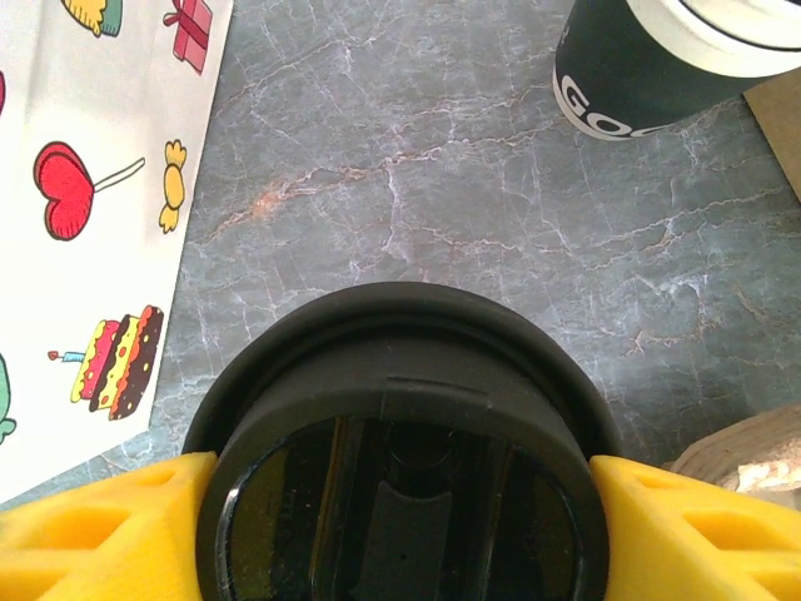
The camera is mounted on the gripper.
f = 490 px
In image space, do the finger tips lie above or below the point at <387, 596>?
above

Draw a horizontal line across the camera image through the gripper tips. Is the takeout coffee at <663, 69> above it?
yes

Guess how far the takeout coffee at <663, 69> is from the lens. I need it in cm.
15.6cm

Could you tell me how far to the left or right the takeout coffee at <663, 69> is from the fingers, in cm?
8.3cm right

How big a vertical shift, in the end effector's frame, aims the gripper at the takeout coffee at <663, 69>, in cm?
7.0cm up

